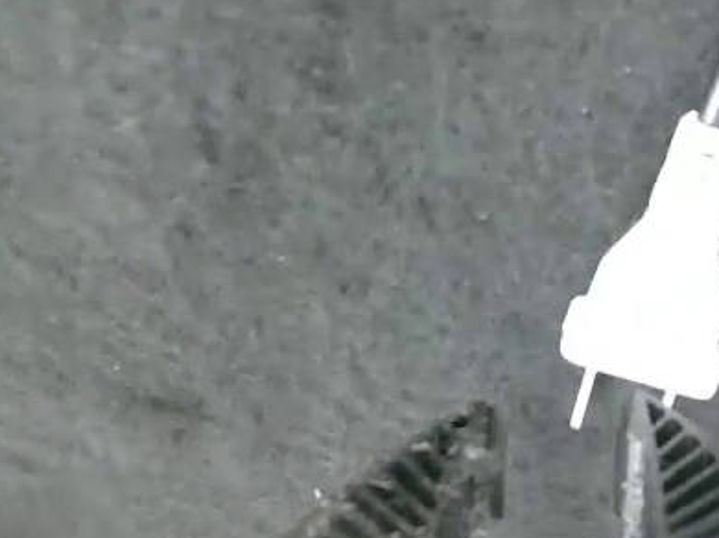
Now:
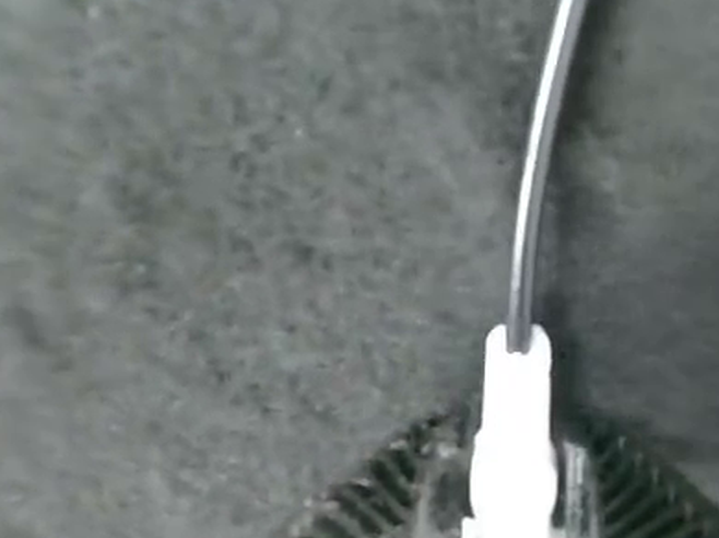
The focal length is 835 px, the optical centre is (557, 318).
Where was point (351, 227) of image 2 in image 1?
[524, 3]
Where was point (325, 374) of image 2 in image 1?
[489, 179]
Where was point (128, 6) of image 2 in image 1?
out of view
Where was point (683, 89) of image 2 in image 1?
out of view
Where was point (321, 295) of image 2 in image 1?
[490, 87]
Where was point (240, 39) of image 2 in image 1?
out of view
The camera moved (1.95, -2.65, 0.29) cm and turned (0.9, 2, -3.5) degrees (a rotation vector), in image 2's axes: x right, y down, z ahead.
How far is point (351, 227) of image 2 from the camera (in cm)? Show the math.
Same point in image 1: (524, 3)
Lens distortion: small
With the camera's turn undone = (524, 3) rotated by (-0.9, -2, 3.5) degrees = (514, 15)
Shift in y = 15 - 227 = -212 px
Pixels from centre = 15 - 318 = -303 px
Depth = (focal length * move down - pixels from centre * move ahead) / shift = (835 * (-2.65) - (-303) * 0.29) / (-212) = (-2212.75 - (-87.87)) / (-212) = -2124.88 / (-212) = 10.0 cm
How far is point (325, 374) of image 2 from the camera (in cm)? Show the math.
Same point in image 1: (489, 179)
Lens distortion: small
With the camera's turn undone = (489, 179) rotated by (-0.9, -2, 3.5) degrees = (468, 187)
Shift in y = 187 - 374 = -187 px
Pixels from centre = 187 - 318 = -131 px
Depth = (focal length * move down - pixels from centre * move ahead) / shift = (835 * (-2.65) - (-131) * 0.29) / (-187) = (-2212.75 - (-37.99)) / (-187) = -2174.76 / (-187) = 11.6 cm
